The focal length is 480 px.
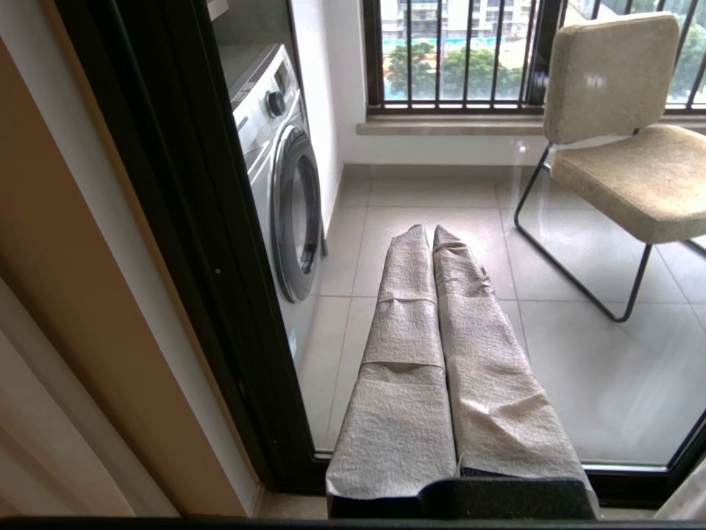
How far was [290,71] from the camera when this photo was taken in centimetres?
130.6

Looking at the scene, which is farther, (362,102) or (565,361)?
(362,102)

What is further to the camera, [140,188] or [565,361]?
[565,361]

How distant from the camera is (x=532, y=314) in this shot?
1571 millimetres

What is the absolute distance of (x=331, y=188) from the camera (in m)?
1.946

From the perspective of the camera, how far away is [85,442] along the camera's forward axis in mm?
750

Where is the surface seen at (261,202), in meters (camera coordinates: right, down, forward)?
(-0.195, -0.133, 1.059)

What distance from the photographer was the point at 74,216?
57.8cm

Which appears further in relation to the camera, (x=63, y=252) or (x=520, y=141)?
(x=520, y=141)

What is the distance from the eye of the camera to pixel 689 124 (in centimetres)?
193.4

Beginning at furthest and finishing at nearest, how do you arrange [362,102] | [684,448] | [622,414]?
1. [362,102]
2. [622,414]
3. [684,448]

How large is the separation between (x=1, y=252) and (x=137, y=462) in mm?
474

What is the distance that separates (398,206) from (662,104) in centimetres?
107.1

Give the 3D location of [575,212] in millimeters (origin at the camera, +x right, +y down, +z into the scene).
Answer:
(910, -212, 1894)

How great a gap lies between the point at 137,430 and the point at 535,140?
185.5 cm

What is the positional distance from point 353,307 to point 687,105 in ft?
5.643

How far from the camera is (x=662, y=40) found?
5.147ft

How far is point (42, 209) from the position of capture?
0.578 metres

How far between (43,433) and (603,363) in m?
1.383

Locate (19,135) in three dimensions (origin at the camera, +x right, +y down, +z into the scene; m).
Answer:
(-0.342, -0.133, 0.522)

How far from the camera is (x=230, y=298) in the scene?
0.829m

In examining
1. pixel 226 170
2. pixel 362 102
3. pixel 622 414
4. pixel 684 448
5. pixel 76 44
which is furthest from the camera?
pixel 362 102

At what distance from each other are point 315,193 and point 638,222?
96.4 cm
